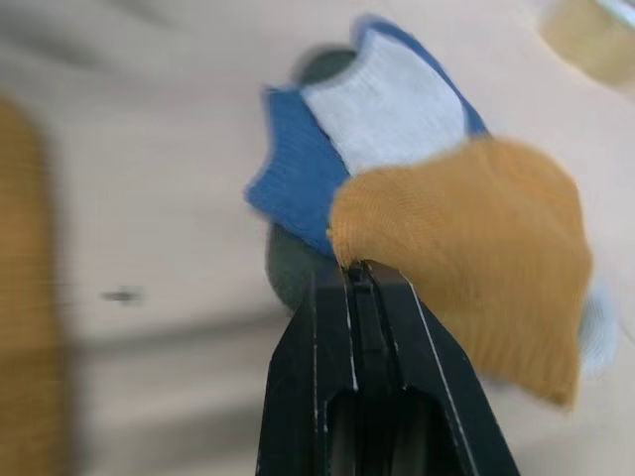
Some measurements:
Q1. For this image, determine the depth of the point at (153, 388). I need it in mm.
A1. 110 mm

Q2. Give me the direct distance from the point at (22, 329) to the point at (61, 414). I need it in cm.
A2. 2.4 cm

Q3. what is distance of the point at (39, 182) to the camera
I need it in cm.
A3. 12.4 cm

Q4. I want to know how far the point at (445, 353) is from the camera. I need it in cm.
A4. 6.3 cm

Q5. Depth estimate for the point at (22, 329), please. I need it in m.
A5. 0.100 m

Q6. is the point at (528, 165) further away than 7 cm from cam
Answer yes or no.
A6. yes

